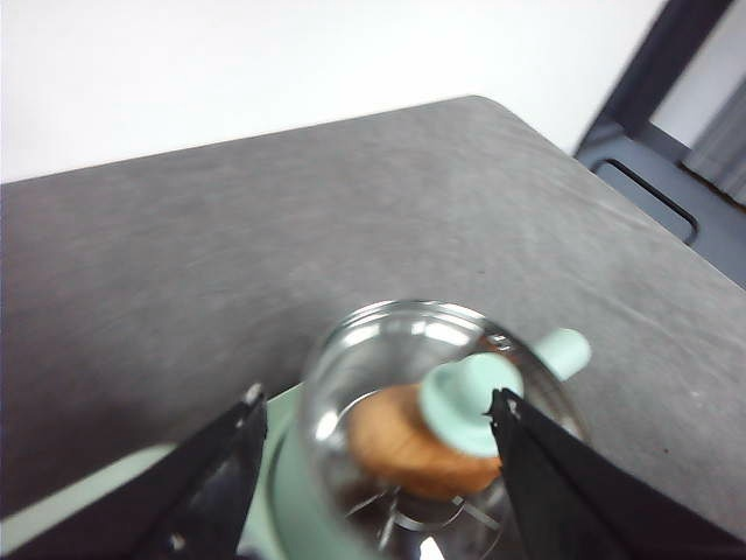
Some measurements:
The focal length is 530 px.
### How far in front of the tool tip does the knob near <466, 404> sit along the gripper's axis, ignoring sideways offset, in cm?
9.8 centimeters

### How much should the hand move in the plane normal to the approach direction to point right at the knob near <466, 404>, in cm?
3.7 centimeters to the right and 6.4 centimeters down

